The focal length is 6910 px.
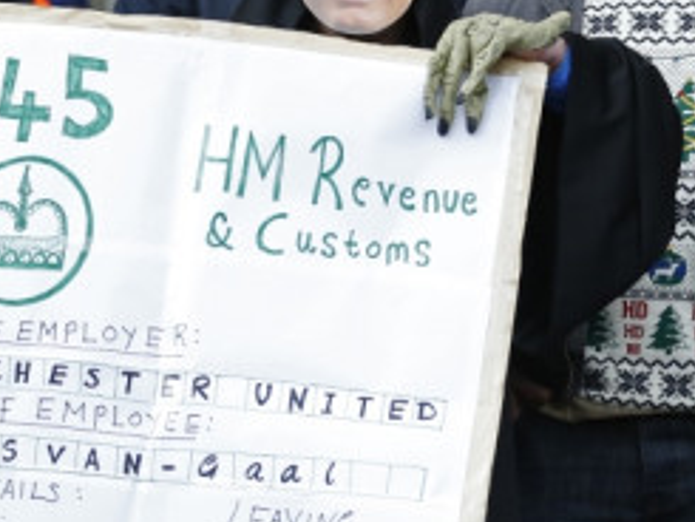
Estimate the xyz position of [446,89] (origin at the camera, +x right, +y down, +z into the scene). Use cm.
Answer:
(17, -30, 1192)

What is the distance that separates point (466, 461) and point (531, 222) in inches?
29.5

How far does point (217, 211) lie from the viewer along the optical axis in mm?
12076

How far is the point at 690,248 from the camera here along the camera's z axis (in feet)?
43.8

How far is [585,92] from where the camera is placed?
12.2 metres

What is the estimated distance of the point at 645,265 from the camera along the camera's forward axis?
12344 millimetres

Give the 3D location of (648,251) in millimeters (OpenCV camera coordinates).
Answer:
(536, -18, 12329)

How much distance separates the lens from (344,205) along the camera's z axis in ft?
39.6

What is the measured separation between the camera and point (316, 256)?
473 inches

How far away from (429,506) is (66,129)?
3.15 feet

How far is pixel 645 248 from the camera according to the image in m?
12.3

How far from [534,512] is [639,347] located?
1.23 ft

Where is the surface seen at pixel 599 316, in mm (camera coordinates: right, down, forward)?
(484, 106, 13258)

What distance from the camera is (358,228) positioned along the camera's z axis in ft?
39.5

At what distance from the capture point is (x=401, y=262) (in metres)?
12.0

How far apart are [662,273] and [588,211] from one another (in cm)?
107

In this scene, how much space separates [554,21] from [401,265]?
1.68 ft
